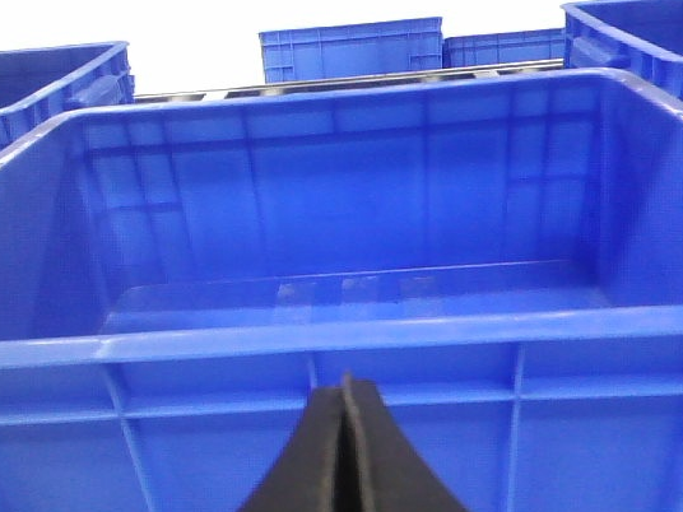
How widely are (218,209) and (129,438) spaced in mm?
318

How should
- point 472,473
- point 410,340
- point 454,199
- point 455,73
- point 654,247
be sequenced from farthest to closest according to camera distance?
point 455,73, point 454,199, point 654,247, point 472,473, point 410,340

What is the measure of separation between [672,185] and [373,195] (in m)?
0.21

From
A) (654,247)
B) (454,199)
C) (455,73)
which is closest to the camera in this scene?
(654,247)

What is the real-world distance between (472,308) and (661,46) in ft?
1.56

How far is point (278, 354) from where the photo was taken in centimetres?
19.8

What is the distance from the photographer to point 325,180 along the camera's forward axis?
1.626ft

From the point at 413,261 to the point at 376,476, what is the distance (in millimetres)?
452

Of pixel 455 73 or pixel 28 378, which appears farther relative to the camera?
pixel 455 73

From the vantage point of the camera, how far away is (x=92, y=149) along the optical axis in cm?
48.8

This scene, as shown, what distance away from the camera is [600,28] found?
60.9 centimetres

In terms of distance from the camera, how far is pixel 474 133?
1.559 feet

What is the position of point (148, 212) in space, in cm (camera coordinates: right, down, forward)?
(-15.8, -3.6, 51.3)

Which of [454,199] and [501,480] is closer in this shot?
[501,480]

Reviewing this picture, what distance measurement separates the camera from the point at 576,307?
1.538 feet

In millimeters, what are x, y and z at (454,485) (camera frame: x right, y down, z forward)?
(41, 84, 229)

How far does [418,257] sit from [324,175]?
0.11m

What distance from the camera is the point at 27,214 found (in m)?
0.41

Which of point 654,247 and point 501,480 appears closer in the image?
point 501,480

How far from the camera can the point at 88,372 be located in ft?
0.66

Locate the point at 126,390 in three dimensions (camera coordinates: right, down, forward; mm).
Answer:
(-71, 44, 206)

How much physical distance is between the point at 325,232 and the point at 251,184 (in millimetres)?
72

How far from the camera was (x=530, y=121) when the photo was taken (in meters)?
0.47
